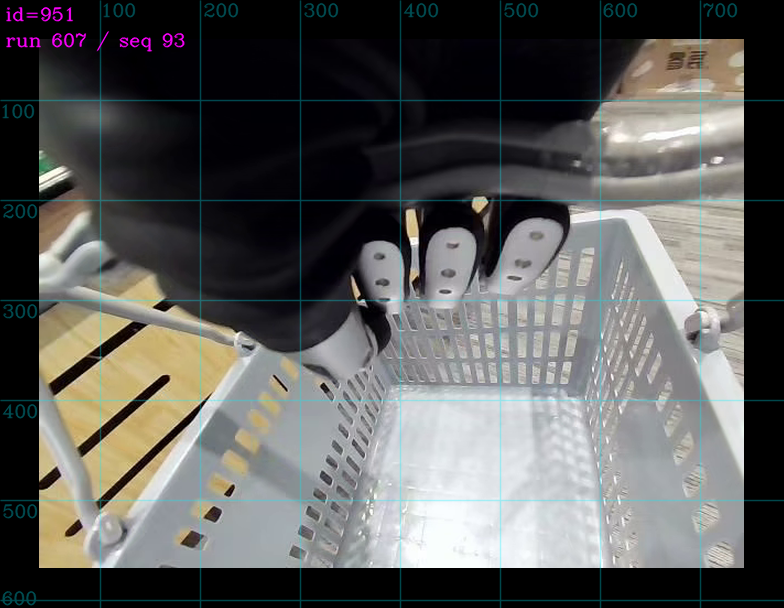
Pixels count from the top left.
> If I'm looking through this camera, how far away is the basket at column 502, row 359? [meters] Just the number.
0.339
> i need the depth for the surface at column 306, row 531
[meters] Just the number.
0.260
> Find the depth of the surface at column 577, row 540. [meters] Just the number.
0.259
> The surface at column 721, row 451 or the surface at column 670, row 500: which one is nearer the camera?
surface at column 721, row 451
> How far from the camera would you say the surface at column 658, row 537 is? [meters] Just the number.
0.154
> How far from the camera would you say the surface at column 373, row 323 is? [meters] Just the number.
0.110
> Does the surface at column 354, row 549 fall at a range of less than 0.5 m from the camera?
Yes
